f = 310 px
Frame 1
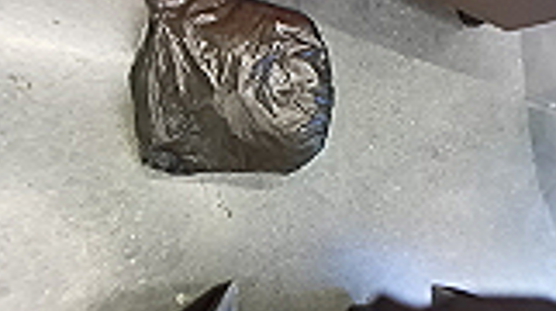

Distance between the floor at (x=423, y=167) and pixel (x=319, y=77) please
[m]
Roughly 0.631 meters

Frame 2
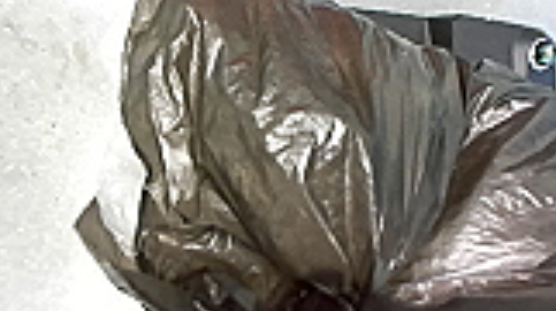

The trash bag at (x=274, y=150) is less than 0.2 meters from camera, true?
Yep

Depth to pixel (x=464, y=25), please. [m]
Roughly 0.523 meters

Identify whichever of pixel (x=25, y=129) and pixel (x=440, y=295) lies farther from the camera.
Pixel (x=25, y=129)

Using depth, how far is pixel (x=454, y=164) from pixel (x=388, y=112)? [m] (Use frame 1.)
Roughly 0.350 meters

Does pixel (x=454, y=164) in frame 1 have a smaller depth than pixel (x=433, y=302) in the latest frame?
Nope

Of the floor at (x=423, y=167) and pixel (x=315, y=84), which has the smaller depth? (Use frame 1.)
Pixel (x=315, y=84)

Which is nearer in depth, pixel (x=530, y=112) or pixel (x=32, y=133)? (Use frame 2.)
Pixel (x=530, y=112)

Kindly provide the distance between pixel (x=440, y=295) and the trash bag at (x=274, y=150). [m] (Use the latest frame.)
Roughly 0.088 meters

